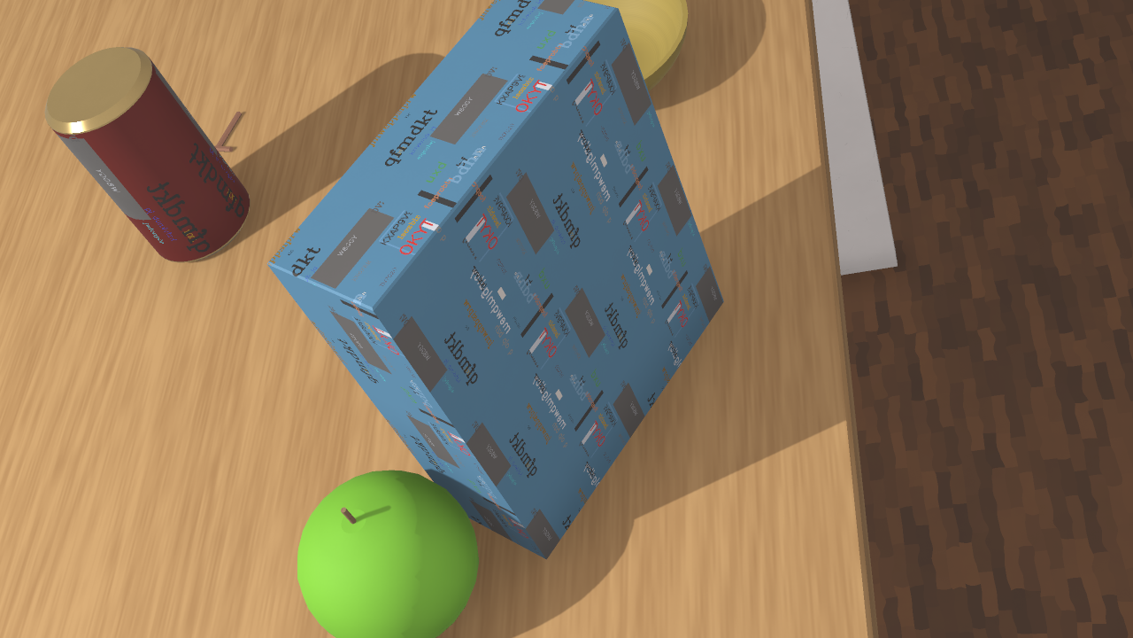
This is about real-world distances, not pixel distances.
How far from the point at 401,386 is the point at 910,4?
4.405 ft

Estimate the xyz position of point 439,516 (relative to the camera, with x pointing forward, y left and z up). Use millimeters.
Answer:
(578, 55, -85)

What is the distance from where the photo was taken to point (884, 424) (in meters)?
1.357

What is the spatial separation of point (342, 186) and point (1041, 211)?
111.5cm

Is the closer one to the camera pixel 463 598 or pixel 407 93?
pixel 463 598

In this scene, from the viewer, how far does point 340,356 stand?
546 millimetres

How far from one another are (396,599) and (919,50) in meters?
1.277

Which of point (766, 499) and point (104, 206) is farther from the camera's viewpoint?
point (104, 206)

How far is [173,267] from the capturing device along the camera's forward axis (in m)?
0.820

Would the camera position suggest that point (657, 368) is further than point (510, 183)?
Yes

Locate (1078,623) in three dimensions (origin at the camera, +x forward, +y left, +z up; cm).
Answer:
(118.1, -45.0, -26.7)

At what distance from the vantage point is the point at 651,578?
1.956 feet

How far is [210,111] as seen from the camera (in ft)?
2.964

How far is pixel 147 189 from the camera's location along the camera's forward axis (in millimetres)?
763

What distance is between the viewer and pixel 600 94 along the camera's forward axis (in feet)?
1.760

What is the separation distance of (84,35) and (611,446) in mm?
602

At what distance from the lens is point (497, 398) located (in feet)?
1.793
